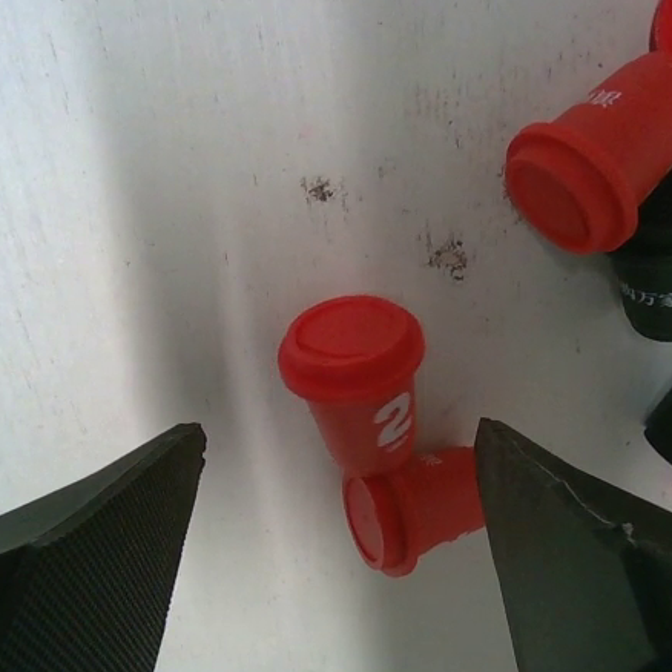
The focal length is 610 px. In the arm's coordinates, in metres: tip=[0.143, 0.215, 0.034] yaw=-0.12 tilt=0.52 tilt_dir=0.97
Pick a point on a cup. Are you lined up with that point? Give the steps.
Cup: at (582, 171)
Where the gripper would land: (312, 430)
Offset right in the image ≈ 0.060 m
Offset up in the image ≈ 0.062 m
Image right, in the arm's axes = (cos(yaw), sin(yaw)) = (cos(-0.12), sin(-0.12)) = (0.993, -0.120)
Image up, in the arm's axes = (-sin(yaw), cos(yaw)) = (0.120, 0.993)
Move = offset right × image right + offset up × image up = 0.060 × (0.993, -0.120) + 0.062 × (0.120, 0.993) = (0.067, 0.054) m
New position = tip + move = (0.143, 0.215) + (0.067, 0.054) = (0.210, 0.269) m
Length of the move = √(0.067² + 0.054²) = 0.086 m
Lined up (within 0.02 m)? 0.086 ≥ 0.02, so no
